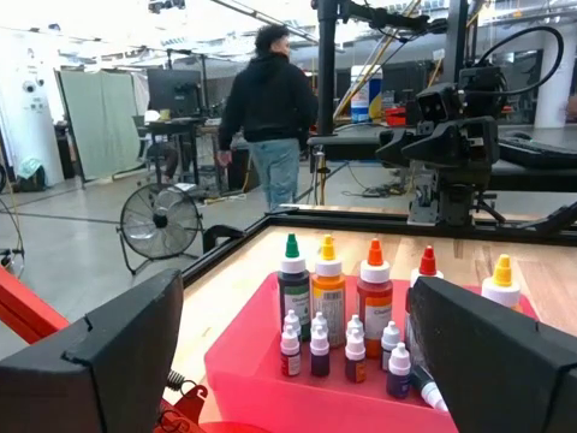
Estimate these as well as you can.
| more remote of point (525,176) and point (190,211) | Point (190,211) |
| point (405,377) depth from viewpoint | 35.8 centimeters |
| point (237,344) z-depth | 38.6 centimeters |
